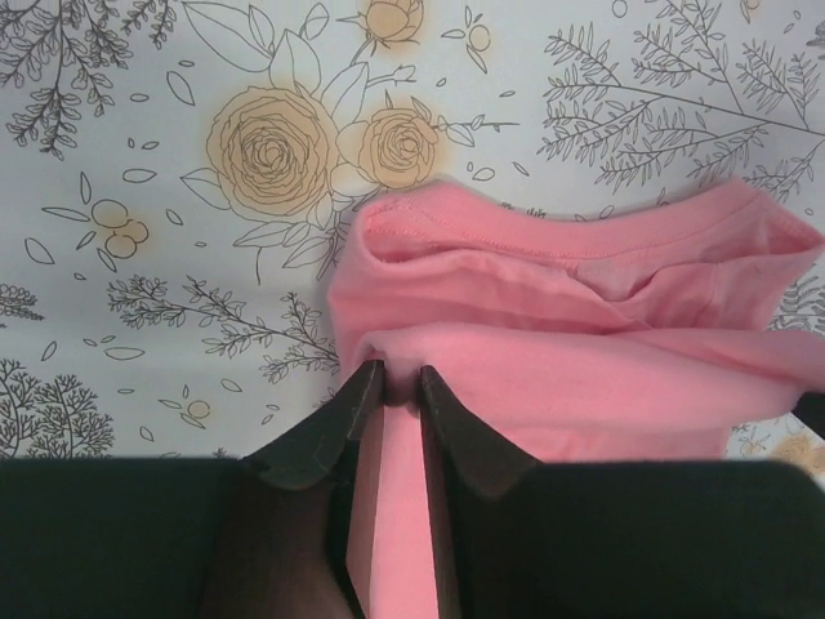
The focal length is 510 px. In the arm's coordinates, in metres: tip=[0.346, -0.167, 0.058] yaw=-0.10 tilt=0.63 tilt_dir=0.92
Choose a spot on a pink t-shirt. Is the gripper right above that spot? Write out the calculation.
Pink t-shirt: at (580, 335)
Spot straight below the gripper: (379, 351)
Error right in the image ~ 0.077 m
Error up in the image ~ -0.003 m
Image right, in the arm's axes = (cos(yaw), sin(yaw)) = (cos(-0.10), sin(-0.10)) = (0.995, -0.100)
Image up, in the arm's axes = (-sin(yaw), cos(yaw)) = (0.100, 0.995)
Move = error right * image right + error up * image up = 0.077 * (0.995, -0.100) + (-0.003) * (0.100, 0.995) = (0.076, -0.011) m
New position = tip + move = (0.346, -0.167) + (0.076, -0.011) = (0.422, -0.178) m
Length of the move = sqrt(0.076**2 + (-0.011)**2) = 0.077 m
Lined up (within 0.02 m)? 0.077 >= 0.02, so no
